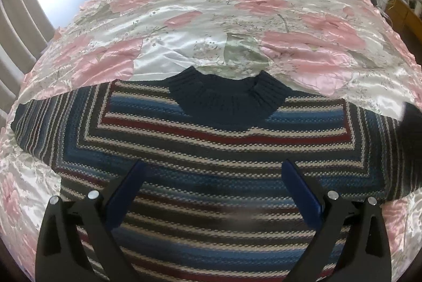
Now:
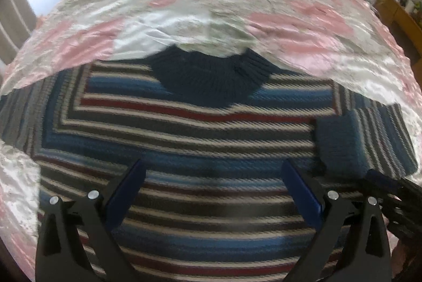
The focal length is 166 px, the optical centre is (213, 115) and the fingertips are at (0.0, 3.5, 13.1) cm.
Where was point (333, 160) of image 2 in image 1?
[343, 179]
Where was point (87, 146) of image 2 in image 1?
[107, 162]
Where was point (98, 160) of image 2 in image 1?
[117, 175]
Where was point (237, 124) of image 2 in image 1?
[251, 146]
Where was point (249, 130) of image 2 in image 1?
[263, 151]
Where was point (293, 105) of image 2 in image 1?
[305, 127]
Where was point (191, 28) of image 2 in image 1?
[207, 50]
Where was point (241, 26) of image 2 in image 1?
[255, 47]
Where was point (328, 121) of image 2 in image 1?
[339, 141]
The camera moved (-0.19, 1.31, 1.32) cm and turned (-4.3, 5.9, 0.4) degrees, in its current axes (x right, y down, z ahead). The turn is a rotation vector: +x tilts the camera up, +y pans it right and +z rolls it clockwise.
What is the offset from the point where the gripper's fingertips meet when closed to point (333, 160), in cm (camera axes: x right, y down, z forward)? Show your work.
Same point in image 1: (343, 179)
Lens distortion: too large to triangulate
Estimated depth ≈ 17.3 cm
Right of the camera ≈ 16.1 cm
Down from the camera ≈ 6.0 cm
From the fingertips = (right, down, depth) − fingertips = (16.1, 6.0, 17.3) − (0.0, 3.5, 13.1) = (16.1, 2.5, 4.2) cm
Between the fingers? no
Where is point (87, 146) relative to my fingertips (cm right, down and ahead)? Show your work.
Same point in image 1: (107, 162)
Lens distortion: too large to triangulate
Estimated depth ≈ 17.0 cm
Right of the camera ≈ -16.7 cm
Down from the camera ≈ 4.0 cm
From the fingertips = (right, down, depth) − fingertips = (-16.7, 4.0, 17.0) − (0.0, 3.5, 13.1) = (-16.7, 0.5, 3.9) cm
Between the fingers? no
